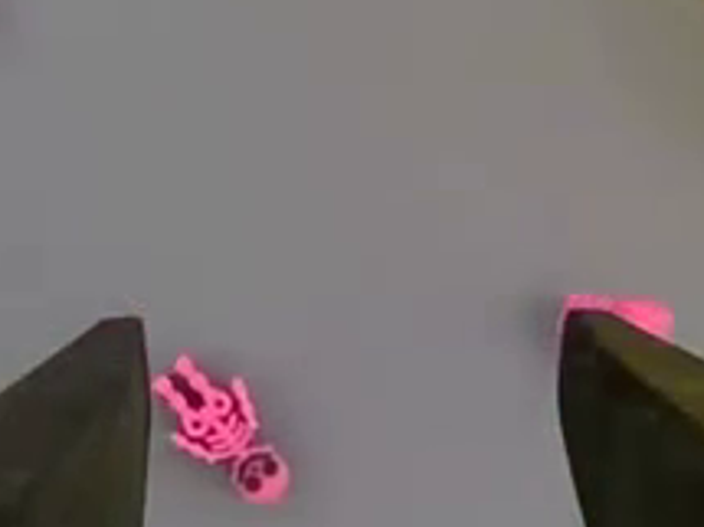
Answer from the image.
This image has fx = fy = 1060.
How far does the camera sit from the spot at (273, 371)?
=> 9.2 in
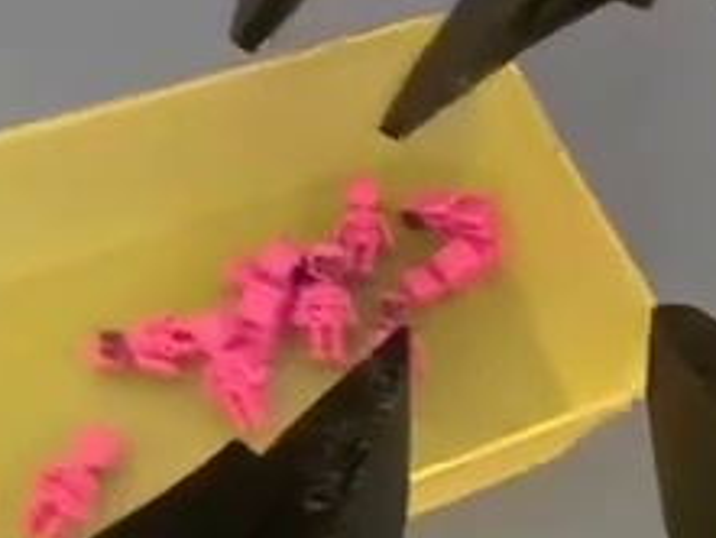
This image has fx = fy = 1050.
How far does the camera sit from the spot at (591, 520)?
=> 12.1 in
